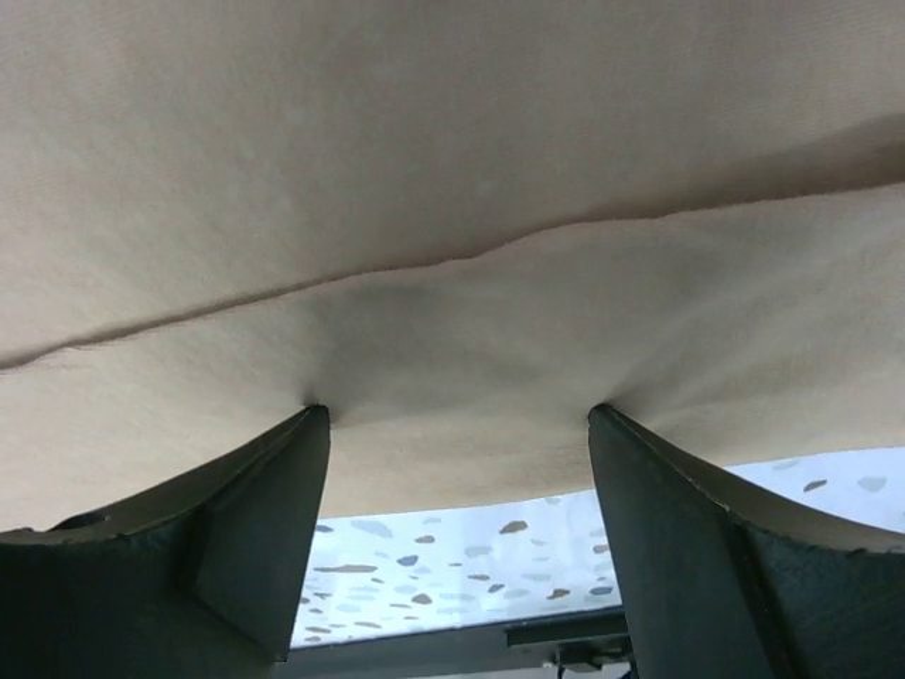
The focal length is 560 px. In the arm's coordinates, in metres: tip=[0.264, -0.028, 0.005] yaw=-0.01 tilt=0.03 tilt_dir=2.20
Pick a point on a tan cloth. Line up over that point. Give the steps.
Tan cloth: pixel (215, 159)
Going straight down, the gripper lands at: (458, 415)
Offset right in the image ≈ -0.040 m
Offset up in the image ≈ 0.077 m
Image right, in the arm's axes = (cos(yaw), sin(yaw)) = (cos(-0.01), sin(-0.01)) = (1.000, -0.010)
Image up, in the arm's axes = (-sin(yaw), cos(yaw)) = (0.010, 1.000)
Move = offset right * image right + offset up * image up = -0.040 * (1.000, -0.010) + 0.077 * (0.010, 1.000) = (-0.039, 0.077) m
Goal = tip + move = (0.264, -0.028) + (-0.039, 0.077) = (0.225, 0.049) m
Distance to move = sqrt((-0.039)^2 + 0.077^2) = 0.086 m
Already lined up (within 0.02 m)? 0.086 >= 0.02, so no
